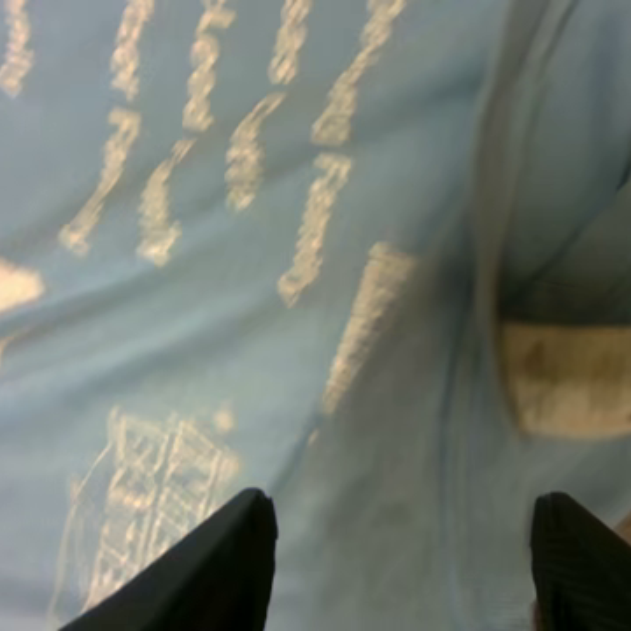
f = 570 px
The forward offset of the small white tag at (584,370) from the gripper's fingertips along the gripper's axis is 4.8 cm.
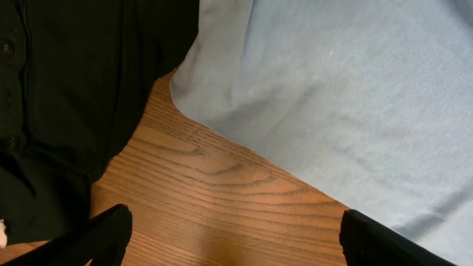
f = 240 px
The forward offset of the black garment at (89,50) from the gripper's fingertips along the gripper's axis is 11.0 cm.
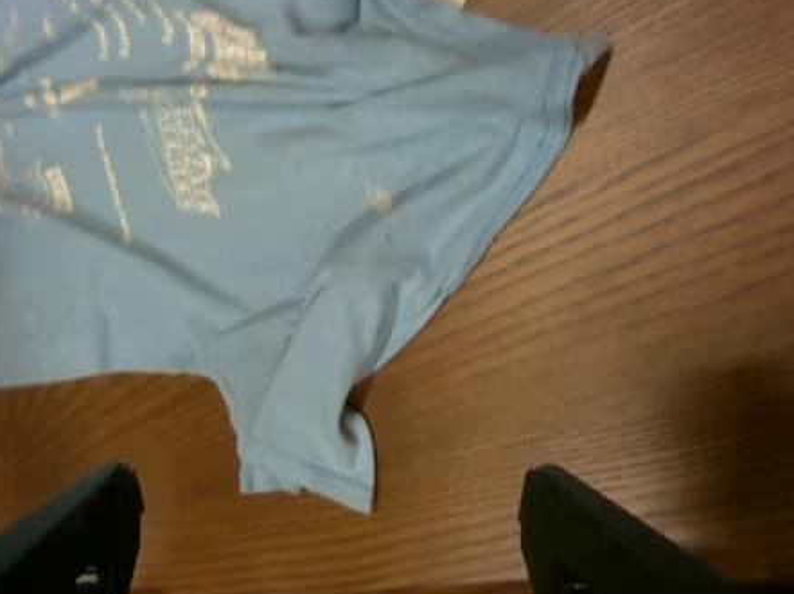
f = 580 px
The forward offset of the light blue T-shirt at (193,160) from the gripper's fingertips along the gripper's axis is 31.9 cm.
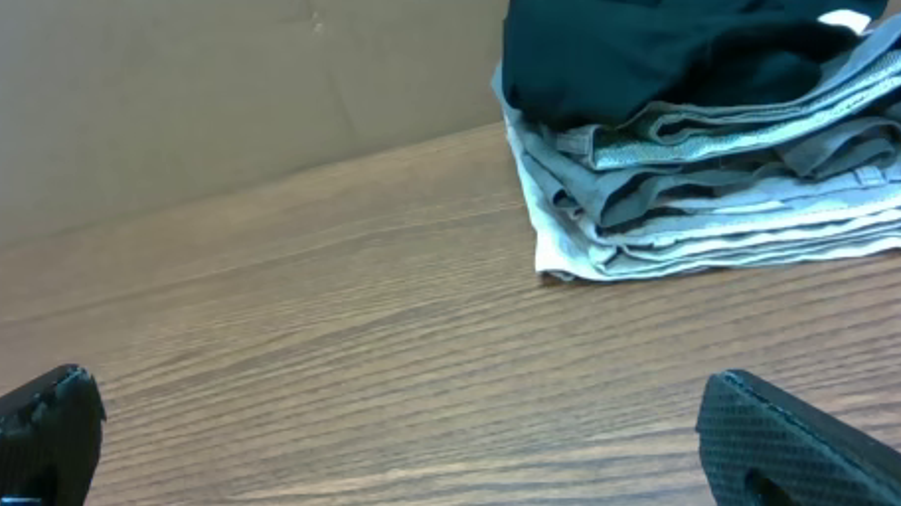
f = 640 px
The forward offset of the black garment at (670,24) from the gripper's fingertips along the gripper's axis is 28.4 cm.
